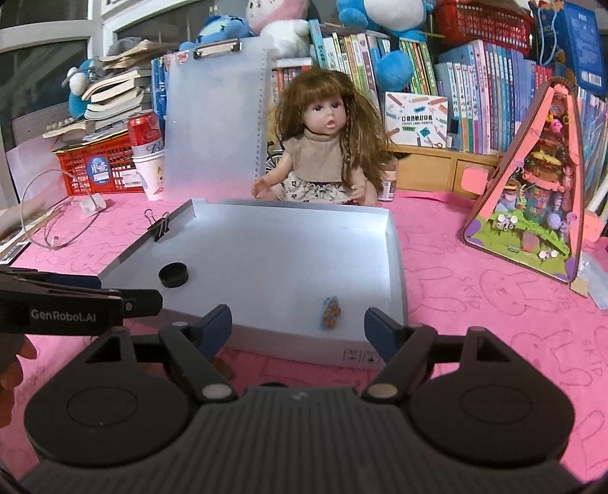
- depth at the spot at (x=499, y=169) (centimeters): 31.3
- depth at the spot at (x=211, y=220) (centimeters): 41.2
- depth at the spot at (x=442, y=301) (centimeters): 25.8
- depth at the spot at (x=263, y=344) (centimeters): 20.2
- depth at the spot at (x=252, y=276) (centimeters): 30.1
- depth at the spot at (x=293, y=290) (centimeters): 28.0
